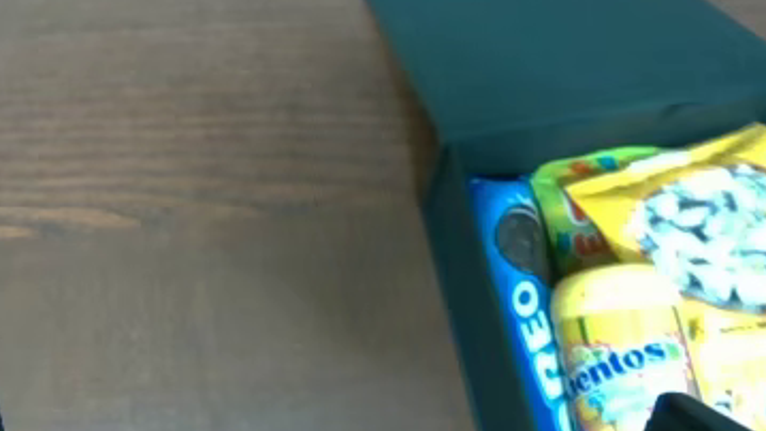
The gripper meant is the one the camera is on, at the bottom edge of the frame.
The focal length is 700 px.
* **lateral move to align with the Oreo pack near (504, 199):** Right: 3.9 inches
* **sideways alignment to the box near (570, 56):** Right: 5.7 inches
* **the Oreo pack near (504, 199) along-axis offset from the fingertips:** 9.9 inches
